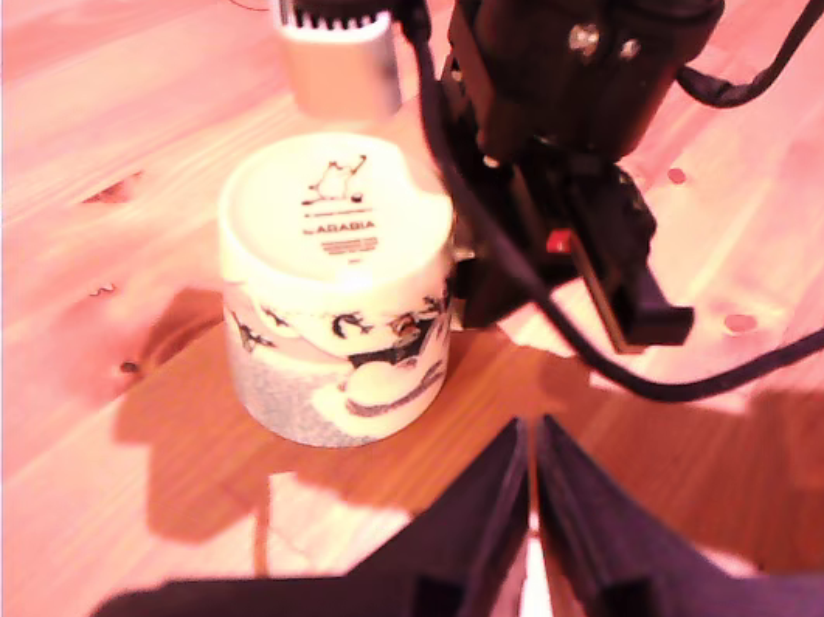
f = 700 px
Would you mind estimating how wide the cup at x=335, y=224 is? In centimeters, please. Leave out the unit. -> 6.8
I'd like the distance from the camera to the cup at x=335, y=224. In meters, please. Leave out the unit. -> 0.215
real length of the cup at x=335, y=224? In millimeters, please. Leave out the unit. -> 110
